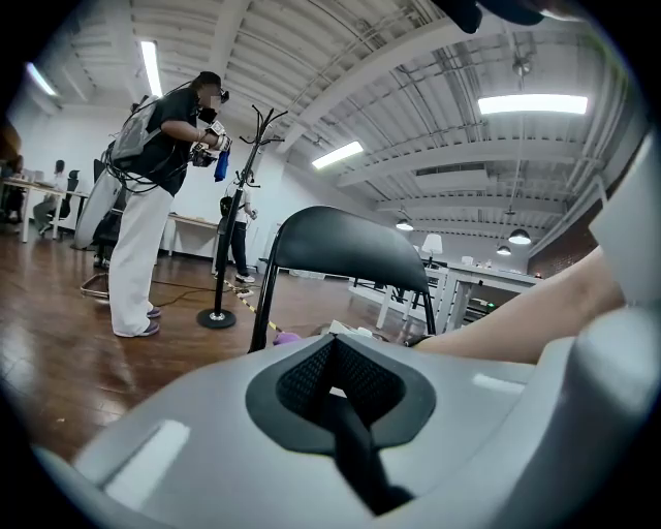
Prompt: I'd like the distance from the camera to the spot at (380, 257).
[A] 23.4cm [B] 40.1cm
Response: [B]

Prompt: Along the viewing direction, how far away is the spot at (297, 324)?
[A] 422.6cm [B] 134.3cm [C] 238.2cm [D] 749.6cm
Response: [B]

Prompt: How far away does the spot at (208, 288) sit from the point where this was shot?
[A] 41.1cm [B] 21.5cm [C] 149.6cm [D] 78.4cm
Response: [C]

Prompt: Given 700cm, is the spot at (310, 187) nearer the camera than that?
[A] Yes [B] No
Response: [A]

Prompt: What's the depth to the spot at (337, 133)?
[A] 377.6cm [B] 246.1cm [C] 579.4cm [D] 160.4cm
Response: [B]

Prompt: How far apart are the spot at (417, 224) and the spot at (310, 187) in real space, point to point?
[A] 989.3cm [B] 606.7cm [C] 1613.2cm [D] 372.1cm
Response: [D]

